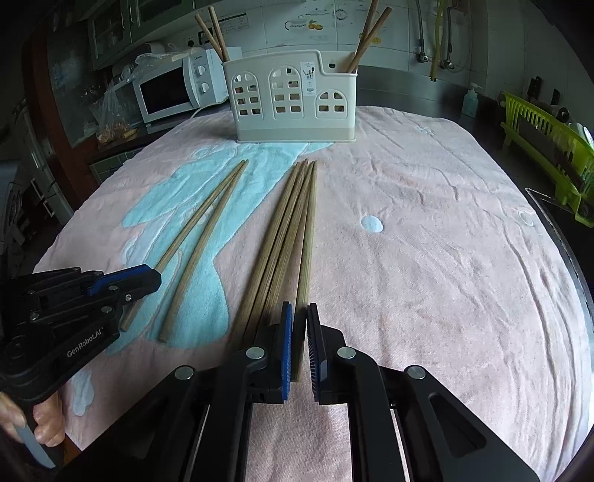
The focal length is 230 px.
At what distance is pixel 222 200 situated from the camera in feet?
0.753

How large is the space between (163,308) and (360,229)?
17.1 cm

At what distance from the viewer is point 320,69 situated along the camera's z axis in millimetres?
231

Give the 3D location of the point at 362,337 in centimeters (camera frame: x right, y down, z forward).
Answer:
(4.0, 5.1, 12.7)

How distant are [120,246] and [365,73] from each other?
111.7 centimetres

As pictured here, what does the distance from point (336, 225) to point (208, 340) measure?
0.445 ft

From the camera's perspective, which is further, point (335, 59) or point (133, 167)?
point (133, 167)

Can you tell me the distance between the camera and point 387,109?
1.485 ft

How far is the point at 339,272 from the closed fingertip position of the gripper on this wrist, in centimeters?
4.8

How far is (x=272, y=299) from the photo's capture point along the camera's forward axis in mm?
149

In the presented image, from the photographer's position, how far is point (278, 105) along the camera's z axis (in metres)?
0.282

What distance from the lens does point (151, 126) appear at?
0.730 metres

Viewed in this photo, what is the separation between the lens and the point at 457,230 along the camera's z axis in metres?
0.176

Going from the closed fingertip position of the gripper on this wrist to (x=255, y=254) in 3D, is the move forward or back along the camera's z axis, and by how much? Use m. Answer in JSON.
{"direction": "forward", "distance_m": 0.049}

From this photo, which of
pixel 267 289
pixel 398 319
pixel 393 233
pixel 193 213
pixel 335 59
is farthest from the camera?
pixel 335 59

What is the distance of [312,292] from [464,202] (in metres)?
0.202

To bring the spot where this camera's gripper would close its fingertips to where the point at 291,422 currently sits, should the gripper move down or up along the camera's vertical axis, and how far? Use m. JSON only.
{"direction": "down", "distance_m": 0.054}

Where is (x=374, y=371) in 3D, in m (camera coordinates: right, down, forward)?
(0.026, 0.039, 0.065)

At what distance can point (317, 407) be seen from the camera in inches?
4.01

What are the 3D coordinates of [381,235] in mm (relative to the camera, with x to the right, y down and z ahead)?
(71, -14, 180)

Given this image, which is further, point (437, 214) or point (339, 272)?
point (437, 214)

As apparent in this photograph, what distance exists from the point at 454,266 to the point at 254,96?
33.1 cm

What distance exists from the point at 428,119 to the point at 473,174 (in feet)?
0.924

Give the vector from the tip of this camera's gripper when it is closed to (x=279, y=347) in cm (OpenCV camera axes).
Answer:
(-0.7, 0.0, -4.7)

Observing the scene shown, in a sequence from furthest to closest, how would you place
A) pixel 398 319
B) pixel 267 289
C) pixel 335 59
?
1. pixel 335 59
2. pixel 267 289
3. pixel 398 319

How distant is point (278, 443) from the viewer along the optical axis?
3.52 inches

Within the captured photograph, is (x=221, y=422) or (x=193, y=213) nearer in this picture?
(x=221, y=422)
